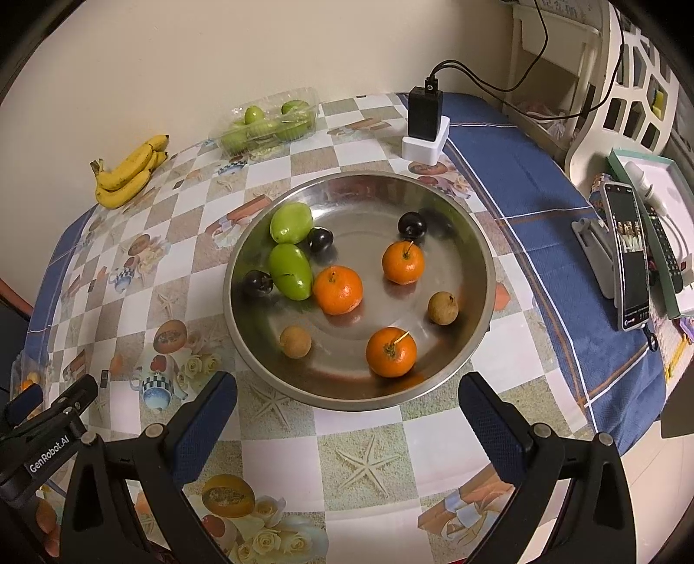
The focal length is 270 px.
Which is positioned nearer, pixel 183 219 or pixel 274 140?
pixel 183 219

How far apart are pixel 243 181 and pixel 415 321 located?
30.3cm

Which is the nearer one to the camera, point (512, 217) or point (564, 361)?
point (564, 361)

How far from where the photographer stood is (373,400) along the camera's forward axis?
0.532ft

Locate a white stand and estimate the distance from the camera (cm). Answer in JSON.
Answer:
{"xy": [424, 150], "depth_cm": 29.2}

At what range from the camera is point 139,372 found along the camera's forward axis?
0.734ft

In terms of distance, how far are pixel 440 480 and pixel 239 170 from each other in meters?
0.449

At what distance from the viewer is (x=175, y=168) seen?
417 millimetres

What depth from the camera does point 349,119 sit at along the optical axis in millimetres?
388

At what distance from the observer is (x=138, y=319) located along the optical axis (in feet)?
0.847

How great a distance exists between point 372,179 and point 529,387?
0.251m

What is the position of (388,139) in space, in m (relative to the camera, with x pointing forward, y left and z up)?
(0.344, -0.065, 0.237)

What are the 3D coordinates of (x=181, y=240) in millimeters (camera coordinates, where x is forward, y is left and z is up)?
(305, 221, 78)

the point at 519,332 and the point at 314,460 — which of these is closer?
the point at 314,460

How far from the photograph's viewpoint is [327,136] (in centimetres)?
36.5

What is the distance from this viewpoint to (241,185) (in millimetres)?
333

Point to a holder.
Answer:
[597,259]

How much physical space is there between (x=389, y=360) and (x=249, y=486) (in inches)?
5.95

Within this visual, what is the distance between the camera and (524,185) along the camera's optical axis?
275mm

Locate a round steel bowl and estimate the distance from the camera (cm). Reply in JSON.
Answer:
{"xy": [434, 208], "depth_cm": 24.3}
